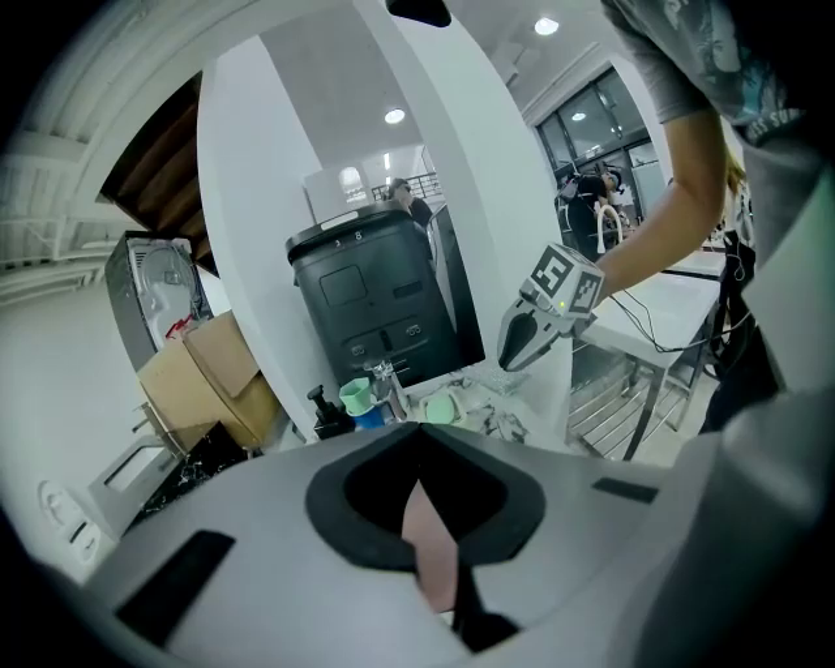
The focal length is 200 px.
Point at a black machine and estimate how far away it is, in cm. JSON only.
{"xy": [372, 305], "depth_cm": 72.6}
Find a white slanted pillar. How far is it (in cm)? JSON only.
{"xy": [300, 171], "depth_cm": 142.1}
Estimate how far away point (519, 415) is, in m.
0.289
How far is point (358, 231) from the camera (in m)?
0.654
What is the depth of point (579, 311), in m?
0.208
